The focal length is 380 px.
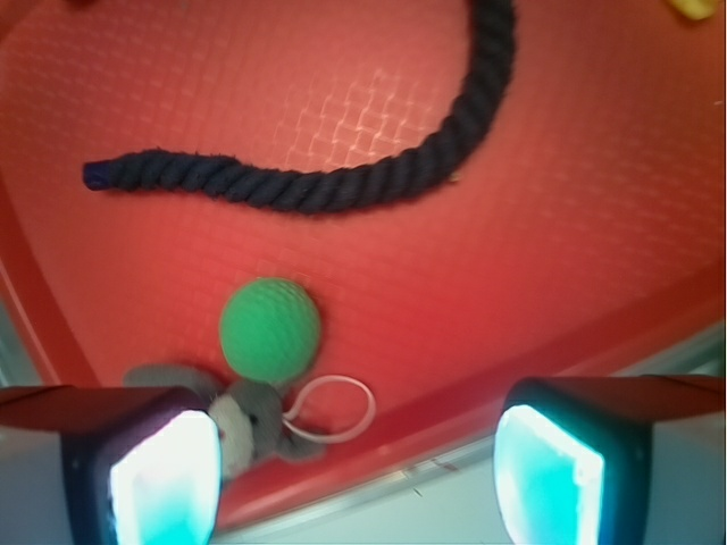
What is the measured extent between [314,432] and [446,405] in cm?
7.0

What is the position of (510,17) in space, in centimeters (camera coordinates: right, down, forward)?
(7.2, -11.3, 15.3)

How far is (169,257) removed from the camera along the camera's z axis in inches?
7.59

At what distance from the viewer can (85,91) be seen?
185 millimetres

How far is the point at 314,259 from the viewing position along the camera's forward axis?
0.183 metres

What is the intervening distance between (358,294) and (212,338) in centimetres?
8.1

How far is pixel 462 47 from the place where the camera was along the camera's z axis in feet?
0.529

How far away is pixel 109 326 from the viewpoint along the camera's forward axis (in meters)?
0.203

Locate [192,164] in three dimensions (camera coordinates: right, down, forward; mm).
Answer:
(-74, -55, 178)

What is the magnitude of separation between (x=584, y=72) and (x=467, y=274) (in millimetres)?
104

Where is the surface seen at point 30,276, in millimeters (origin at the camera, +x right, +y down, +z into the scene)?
(-179, -1, 200)

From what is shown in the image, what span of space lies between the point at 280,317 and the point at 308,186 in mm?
60

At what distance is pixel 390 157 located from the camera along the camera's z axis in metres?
0.170

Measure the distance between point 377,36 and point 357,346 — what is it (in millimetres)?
146

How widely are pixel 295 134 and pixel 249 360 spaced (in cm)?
10.7

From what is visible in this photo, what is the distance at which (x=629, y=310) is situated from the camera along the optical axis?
16.7 cm

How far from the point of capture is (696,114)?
153mm

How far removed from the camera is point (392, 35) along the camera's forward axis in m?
0.165
